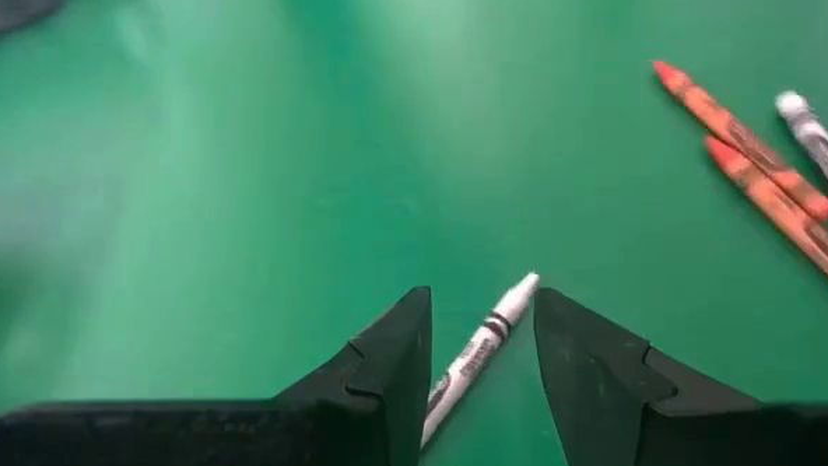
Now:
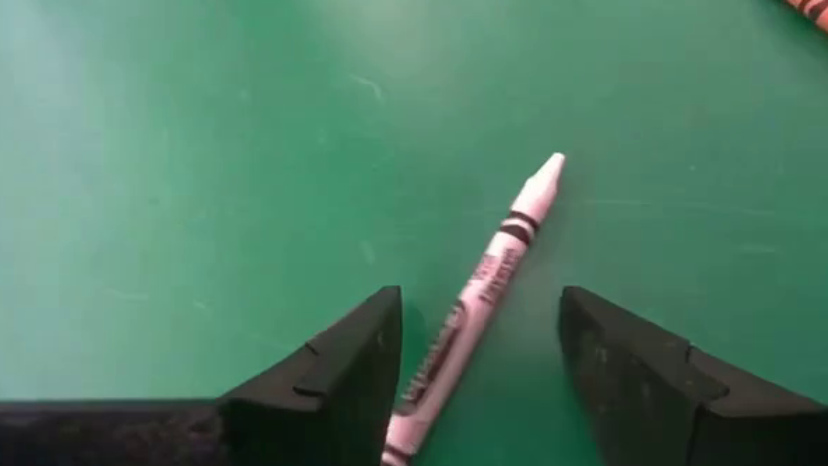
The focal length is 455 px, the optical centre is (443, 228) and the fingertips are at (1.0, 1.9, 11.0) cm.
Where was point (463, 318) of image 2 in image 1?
[447, 383]
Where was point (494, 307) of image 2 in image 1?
[470, 379]
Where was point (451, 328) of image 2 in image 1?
[438, 389]
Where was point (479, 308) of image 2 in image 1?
[458, 378]
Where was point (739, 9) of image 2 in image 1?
[690, 174]
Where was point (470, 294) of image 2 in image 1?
[454, 368]
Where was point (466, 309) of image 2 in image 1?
[449, 378]
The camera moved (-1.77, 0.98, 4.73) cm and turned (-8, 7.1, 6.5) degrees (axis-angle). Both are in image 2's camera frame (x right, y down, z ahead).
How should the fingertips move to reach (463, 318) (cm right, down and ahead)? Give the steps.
Same point in image 1: (447, 383)
Lens distortion: small
Without the rotation = (447, 383) rotated by (8, -7.1, -6.5) degrees = (405, 317)
Parallax in x = 405 - 463 = -58 px
Pixels from centre = 405 - 443 = -38 px
Depth = (focal length * move right - pixels from centre * move ahead) / parallax = (455 * (-1.77) - (-38) * 4.73) / (-58) = (-805.35 - (-179.74)) / (-58) = -625.61 / (-58) = 10.8 cm
Right of the camera = (x - centre x) * depth / focal length = (463 - 443) * 10.8 / 455 = 0.5 cm
Down from the camera = (y - centre y) * depth / focal length = (318 - 228) * 10.8 / 455 = 2.1 cm
Offset = (right, down, depth) - fingertips = (0.5, 2.1, 10.8) - (1.0, 1.9, 11.0) = (-0.5, 0.2, -0.2) cm
Is that point where the fingertips would close? yes
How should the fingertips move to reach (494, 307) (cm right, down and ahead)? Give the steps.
Same point in image 1: (470, 379)
Lens distortion: small
Without the rotation = (470, 379) rotated by (8, -7.1, -6.5) degrees = (426, 310)
Parallax in x = 426 - 494 = -68 px
Pixels from centre = 426 - 443 = -17 px
Depth = (focal length * move right - pixels from centre * move ahead) / parallax = (455 * (-1.77) - (-17) * 4.73) / (-68) = (-805.35 - (-80.41)) / (-68) = -724.94 / (-68) = 10.7 cm
Right of the camera = (x - centre x) * depth / focal length = (494 - 443) * 10.7 / 455 = 1.2 cm
Down from the camera = (y - centre y) * depth / focal length = (307 - 228) * 10.7 / 455 = 1.9 cm
Offset = (right, down, depth) - fingertips = (1.2, 1.9, 10.7) - (1.0, 1.9, 11.0) = (0.2, 0.0, -0.3) cm
Is that point where the fingertips would close? yes
